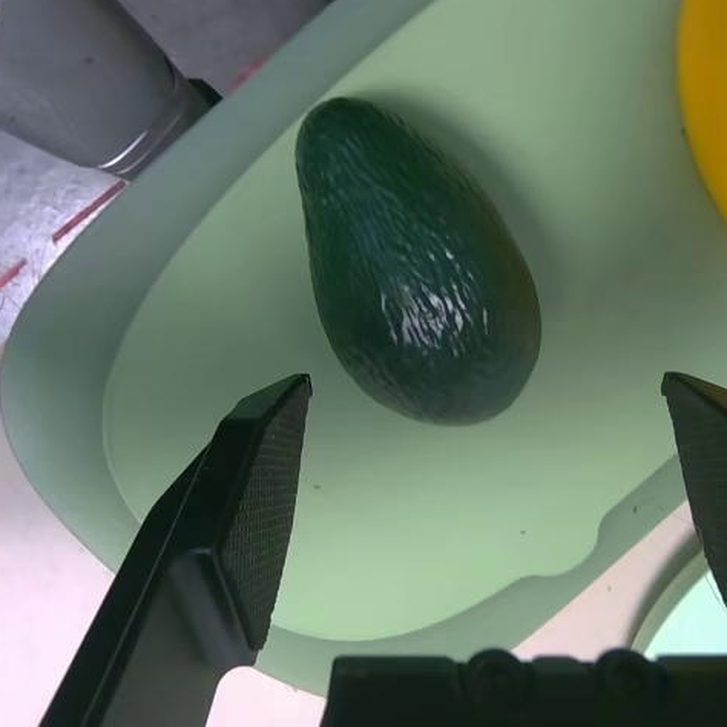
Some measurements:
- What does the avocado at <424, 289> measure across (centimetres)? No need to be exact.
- 5 centimetres
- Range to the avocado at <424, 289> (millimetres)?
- I'd say 148 millimetres.
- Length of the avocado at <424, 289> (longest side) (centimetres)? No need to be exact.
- I make the avocado at <424, 289> about 10 centimetres.
